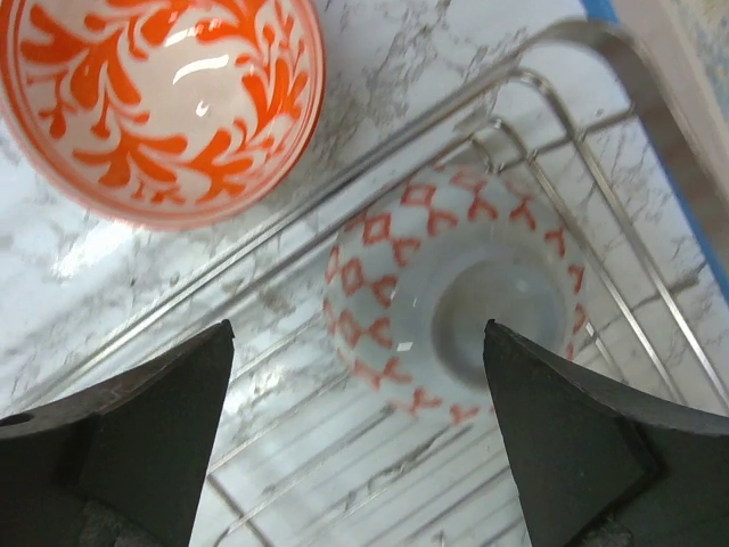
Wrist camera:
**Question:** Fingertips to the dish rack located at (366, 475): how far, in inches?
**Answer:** approximately 5.2 inches

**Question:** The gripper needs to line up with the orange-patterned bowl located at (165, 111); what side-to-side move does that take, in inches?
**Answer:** left by 3.4 inches

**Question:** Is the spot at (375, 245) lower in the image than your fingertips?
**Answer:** no

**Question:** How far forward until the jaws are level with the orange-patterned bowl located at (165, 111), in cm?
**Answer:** approximately 10.5 centimetres

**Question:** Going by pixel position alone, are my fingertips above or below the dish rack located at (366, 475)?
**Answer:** above

